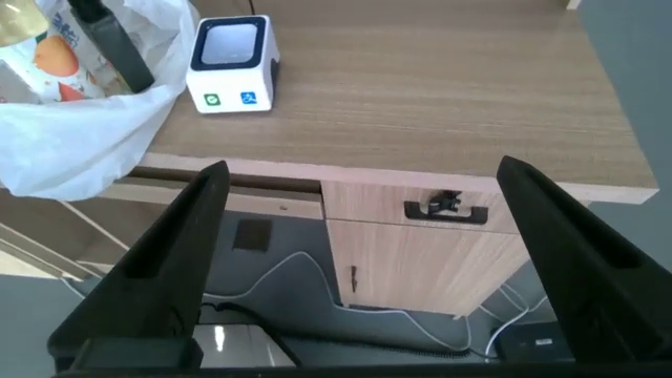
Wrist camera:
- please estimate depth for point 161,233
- 8.8 cm.
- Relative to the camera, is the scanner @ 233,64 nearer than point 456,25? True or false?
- True.
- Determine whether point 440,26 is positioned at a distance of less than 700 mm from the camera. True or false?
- True.
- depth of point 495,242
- 55.9 cm.
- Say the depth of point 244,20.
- 43.8 cm.
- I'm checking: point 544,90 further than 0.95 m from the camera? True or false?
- False.
